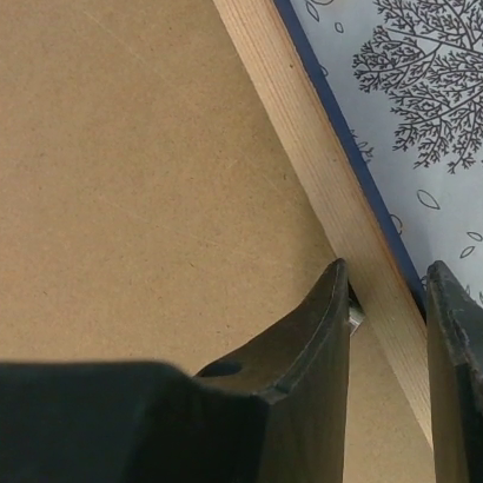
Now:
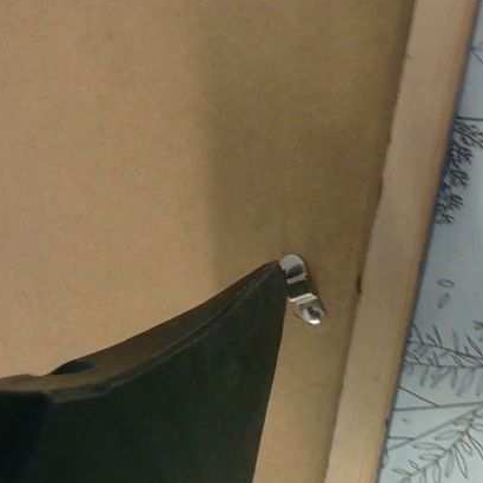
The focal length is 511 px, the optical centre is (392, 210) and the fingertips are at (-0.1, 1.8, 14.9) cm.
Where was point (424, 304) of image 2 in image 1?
[447, 251]
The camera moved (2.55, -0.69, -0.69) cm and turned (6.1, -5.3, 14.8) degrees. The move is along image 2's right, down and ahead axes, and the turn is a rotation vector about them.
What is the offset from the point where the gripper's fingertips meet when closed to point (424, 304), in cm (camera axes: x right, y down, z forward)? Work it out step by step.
Match in image 1: (447, 251)
Lens distortion: small
With the camera's turn undone = (447, 251) rotated by (-6.1, 5.3, -14.8) degrees = (512, 285)
Disparity in x = 512 - 424 = 88 px
Pixels from centre = 512 - 392 = 120 px
Depth = (focal length * move right - pixels from centre * move ahead) / disparity = (511 * 2.55 - 120 * (-0.69)) / 88 = (1303.05 - (-82.8)) / 88 = 1385.85 / 88 = 15.7 cm
Right of the camera = (x - centre x) * depth / focal length = (424 - 392) * 15.7 / 511 = 1.0 cm
Down from the camera = (y - centre y) * depth / focal length = (304 - 210) * 15.7 / 511 = 2.9 cm
Offset = (right, down, depth) - fingertips = (1.0, 2.9, 15.7) - (-0.1, 1.8, 14.9) = (1.1, 1.1, 0.8) cm
Between the fingers? maybe
